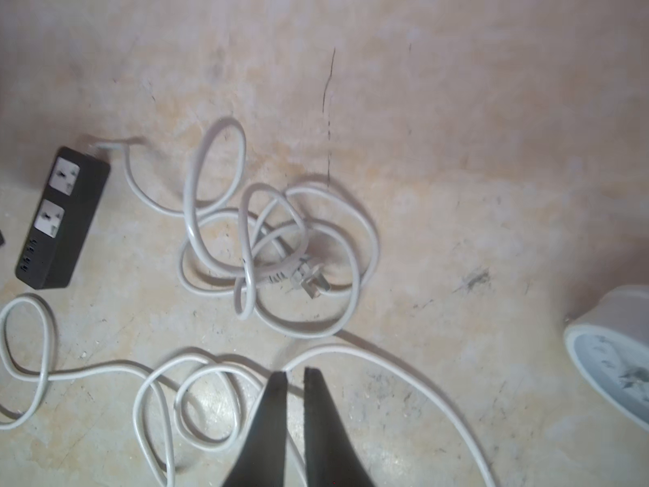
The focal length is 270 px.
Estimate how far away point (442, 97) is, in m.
0.267
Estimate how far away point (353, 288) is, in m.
0.260
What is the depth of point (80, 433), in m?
0.325
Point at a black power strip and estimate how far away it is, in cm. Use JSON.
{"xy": [66, 208], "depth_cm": 31.9}
